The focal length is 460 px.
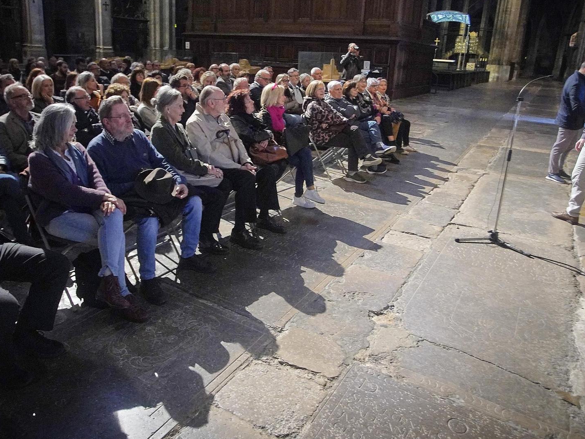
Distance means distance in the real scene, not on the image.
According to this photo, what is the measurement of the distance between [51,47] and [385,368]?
2057cm

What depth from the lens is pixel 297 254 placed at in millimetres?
3877

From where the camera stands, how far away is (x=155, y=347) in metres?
2.62

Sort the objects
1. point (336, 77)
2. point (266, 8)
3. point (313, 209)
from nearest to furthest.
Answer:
point (313, 209) < point (336, 77) < point (266, 8)

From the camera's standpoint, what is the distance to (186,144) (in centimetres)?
366

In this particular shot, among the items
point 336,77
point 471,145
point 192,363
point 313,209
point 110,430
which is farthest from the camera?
point 336,77

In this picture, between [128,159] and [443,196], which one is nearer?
[128,159]

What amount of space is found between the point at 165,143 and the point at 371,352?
2172mm

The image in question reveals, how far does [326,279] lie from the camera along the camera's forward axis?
348 centimetres

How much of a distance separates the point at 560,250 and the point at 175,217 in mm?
3404

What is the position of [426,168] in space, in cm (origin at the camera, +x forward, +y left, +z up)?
(683, -202, 77)

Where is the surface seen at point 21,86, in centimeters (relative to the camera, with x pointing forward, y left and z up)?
(383, 231, 114)

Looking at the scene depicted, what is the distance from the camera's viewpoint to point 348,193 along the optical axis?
554 cm

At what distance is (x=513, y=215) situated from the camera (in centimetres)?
502

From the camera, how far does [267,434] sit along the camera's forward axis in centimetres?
209

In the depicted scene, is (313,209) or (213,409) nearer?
(213,409)

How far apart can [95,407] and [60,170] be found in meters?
1.41

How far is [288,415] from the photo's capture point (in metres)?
2.19

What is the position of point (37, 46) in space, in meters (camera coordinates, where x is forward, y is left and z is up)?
(14.68, 8.37, 5.68)

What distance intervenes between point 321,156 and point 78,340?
15.0ft

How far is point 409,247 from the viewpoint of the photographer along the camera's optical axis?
13.5 feet

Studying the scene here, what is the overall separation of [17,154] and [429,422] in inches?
148

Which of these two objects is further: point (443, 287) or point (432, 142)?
point (432, 142)
